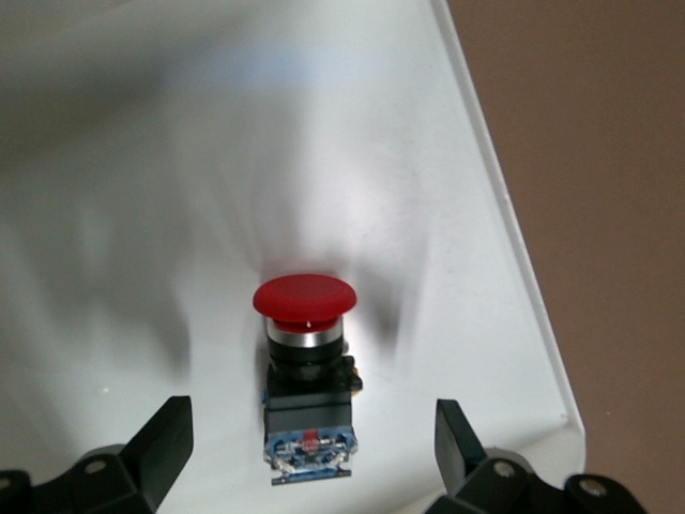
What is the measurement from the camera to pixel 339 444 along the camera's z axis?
0.576ft

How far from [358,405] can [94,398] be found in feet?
0.406

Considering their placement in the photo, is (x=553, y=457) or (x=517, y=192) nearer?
(x=553, y=457)

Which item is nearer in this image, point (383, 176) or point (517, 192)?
point (383, 176)

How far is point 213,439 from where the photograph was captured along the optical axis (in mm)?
200

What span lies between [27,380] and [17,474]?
0.091 meters

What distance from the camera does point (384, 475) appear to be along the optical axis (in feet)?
0.731

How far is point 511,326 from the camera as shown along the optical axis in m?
0.214

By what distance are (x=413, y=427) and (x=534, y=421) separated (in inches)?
2.70

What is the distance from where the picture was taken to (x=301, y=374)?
6.70 inches

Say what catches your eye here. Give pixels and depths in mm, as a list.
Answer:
- red button (307, 353): 168 mm

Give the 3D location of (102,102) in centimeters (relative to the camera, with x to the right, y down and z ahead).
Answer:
(-9.7, -6.2, 16.3)

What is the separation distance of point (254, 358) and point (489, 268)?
0.122 meters

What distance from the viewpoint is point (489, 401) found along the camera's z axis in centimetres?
22.1

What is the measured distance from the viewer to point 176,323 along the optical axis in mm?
186

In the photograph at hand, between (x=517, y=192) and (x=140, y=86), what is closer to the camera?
(x=140, y=86)

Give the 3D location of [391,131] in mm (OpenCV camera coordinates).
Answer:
(20, -56, 183)

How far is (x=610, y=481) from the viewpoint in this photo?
3.83 inches
